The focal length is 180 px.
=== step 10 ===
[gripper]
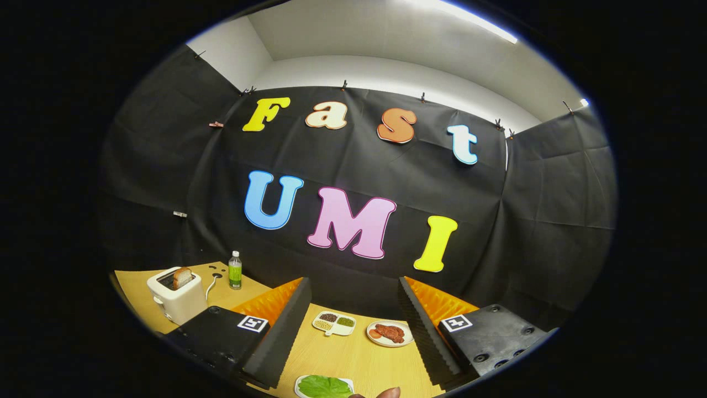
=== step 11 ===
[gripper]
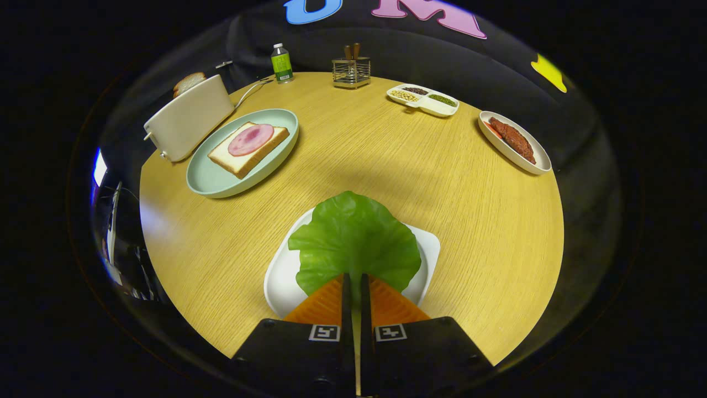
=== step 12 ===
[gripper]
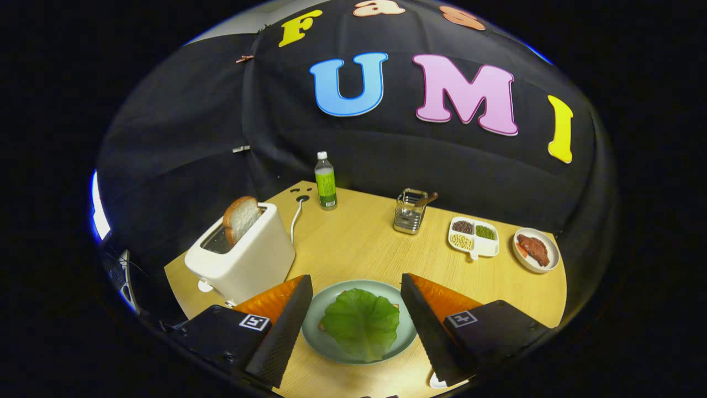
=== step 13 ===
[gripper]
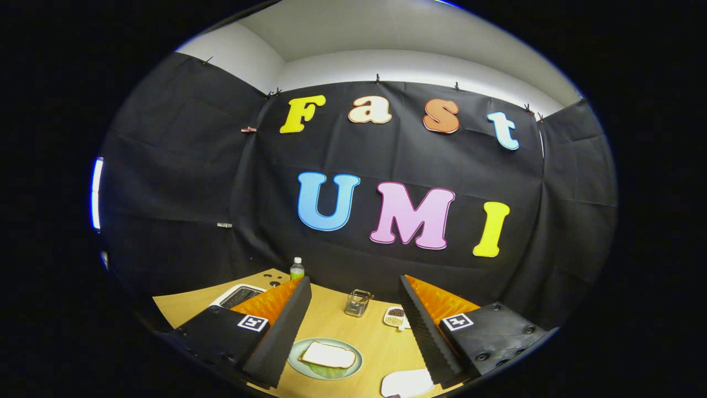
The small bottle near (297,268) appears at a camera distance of 67 centimetres.
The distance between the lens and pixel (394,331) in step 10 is 52 centimetres.
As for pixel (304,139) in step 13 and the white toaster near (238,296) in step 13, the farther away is pixel (304,139) in step 13.
